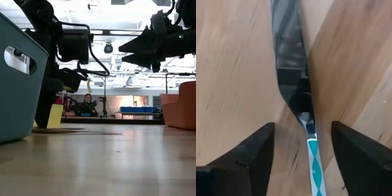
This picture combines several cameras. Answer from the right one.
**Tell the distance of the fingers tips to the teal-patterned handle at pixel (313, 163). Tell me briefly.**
From the end effector fingertips to the teal-patterned handle at pixel (313, 163) it is 0.8 inches.

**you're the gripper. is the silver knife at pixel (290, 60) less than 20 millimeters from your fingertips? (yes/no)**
no

